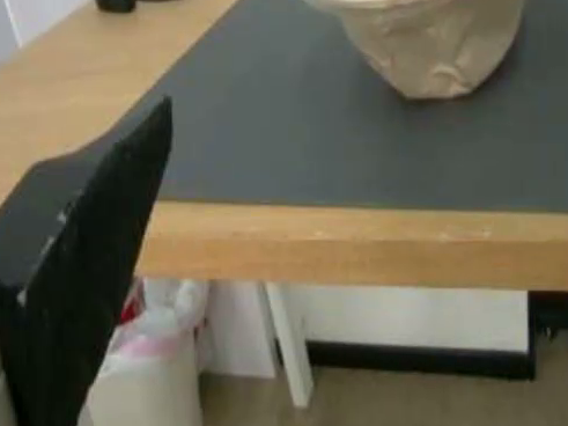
In this image, pixel (196,299) is behind pixel (115,24) by roughly fifty-eight centimetres.
The straight-line distance between pixel (196,299) and pixel (333,164) is ninety centimetres.
Of the two, pixel (346,330) and pixel (506,133), the one nearest the camera is pixel (506,133).
The distance separating pixel (115,24) and pixel (457,305) is roughly eighty centimetres.
The distance from the camera to pixel (457,305) is one hundred twelve centimetres.
